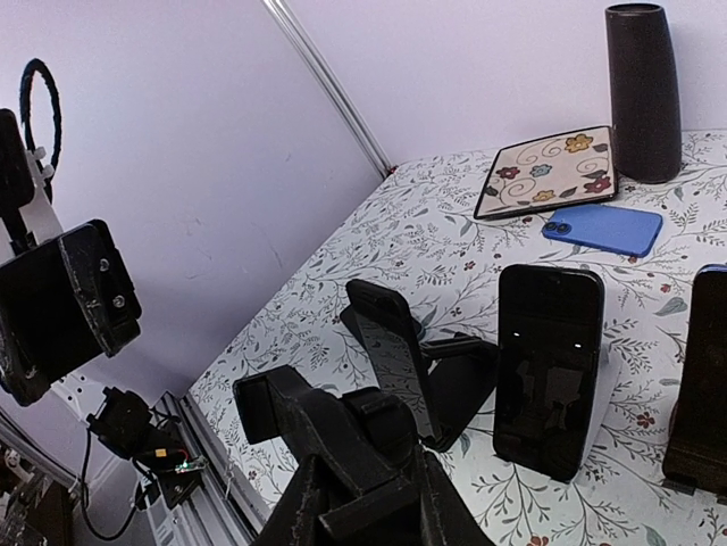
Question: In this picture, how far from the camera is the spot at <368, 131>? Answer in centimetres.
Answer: 92 centimetres

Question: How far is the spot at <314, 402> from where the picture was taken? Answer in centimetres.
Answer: 9 centimetres

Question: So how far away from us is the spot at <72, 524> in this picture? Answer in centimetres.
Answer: 49 centimetres

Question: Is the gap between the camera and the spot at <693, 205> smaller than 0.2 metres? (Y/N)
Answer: N

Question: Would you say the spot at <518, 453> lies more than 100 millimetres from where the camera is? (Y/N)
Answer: Y

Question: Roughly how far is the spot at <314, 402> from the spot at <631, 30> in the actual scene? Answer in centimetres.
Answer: 45 centimetres

